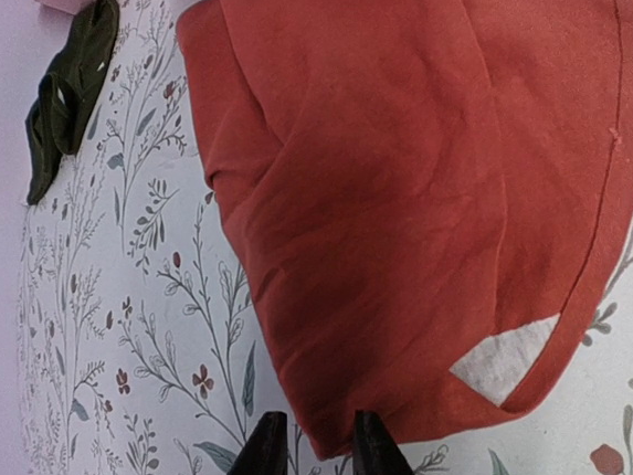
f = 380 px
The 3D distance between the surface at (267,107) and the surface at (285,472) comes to 11.6 centimetres.
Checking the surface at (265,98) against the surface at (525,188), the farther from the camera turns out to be the surface at (265,98).
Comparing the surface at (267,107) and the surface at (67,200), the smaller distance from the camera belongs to the surface at (267,107).
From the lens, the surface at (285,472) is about 8.2 centimetres away.
